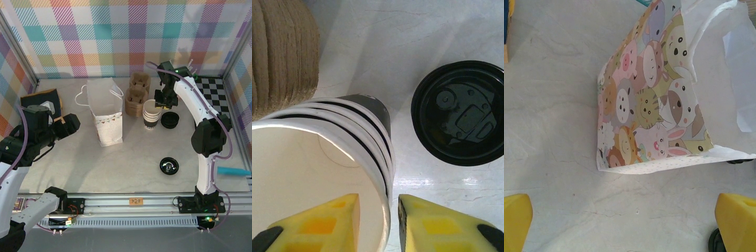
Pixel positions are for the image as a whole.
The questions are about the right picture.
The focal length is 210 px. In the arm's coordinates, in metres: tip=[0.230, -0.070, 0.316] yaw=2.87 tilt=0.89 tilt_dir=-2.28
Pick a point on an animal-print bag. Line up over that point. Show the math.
Animal-print bag: pixel (667, 105)
Spot straight below the gripper: (540, 198)
Gap right in the picture: about 0.089 m
Gap up in the picture: about 0.094 m
Picture right, in the arm's axes = (cos(yaw), sin(yaw)) = (cos(2.87), sin(2.87)) = (-0.963, 0.268)
Picture up, in the arm's axes = (-sin(yaw), cos(yaw)) = (-0.268, -0.963)
Move = gap right * picture right + gap up * picture up = 0.089 * (-0.963, 0.268) + 0.094 * (-0.268, -0.963) = (-0.111, -0.067) m
New position = tip + move = (0.230, -0.070) + (-0.111, -0.067) = (0.119, -0.137) m
Distance to move = sqrt((-0.111)^2 + (-0.067)^2) = 0.130 m
Already lined up (within 0.02 m)? 0.130 >= 0.02, so no
